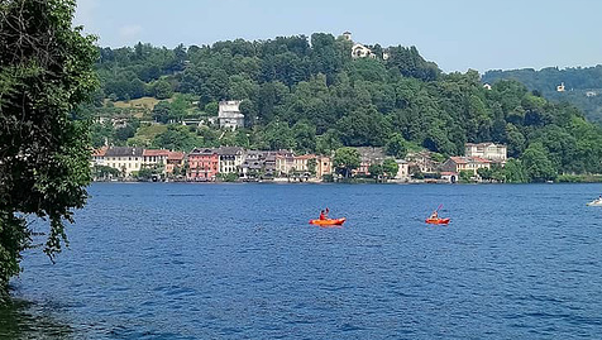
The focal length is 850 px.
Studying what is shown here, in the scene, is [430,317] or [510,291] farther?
[510,291]

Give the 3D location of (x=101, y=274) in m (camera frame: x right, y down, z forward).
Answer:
(-11.01, 5.80, 47.10)

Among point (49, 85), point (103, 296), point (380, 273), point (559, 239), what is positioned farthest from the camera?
point (559, 239)

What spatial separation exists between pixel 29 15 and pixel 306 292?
19273 mm

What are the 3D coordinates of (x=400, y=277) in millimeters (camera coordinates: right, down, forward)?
(5646, 6113, 48148)

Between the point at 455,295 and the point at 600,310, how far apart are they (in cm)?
725

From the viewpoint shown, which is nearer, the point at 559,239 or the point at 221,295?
the point at 221,295

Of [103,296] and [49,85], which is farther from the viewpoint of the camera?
[103,296]

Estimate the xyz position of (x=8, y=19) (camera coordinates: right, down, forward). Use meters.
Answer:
(-10.33, -5.31, 30.20)

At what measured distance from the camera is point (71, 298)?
3774 centimetres

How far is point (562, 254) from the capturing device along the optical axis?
60.8 meters

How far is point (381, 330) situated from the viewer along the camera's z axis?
32534mm

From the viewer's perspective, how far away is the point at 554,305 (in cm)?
3841

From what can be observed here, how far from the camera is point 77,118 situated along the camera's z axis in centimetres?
3729

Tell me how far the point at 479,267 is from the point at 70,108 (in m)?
31.2

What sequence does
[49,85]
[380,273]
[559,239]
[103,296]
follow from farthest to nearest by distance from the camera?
[559,239] → [380,273] → [103,296] → [49,85]

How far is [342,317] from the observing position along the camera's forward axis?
35.2m

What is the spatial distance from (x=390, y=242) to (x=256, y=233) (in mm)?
14263

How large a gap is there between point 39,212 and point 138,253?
88.7ft

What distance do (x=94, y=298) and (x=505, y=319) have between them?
18025 mm

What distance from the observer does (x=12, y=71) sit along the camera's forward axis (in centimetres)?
2931

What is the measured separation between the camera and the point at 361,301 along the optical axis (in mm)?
39541

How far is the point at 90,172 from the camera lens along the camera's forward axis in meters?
31.7
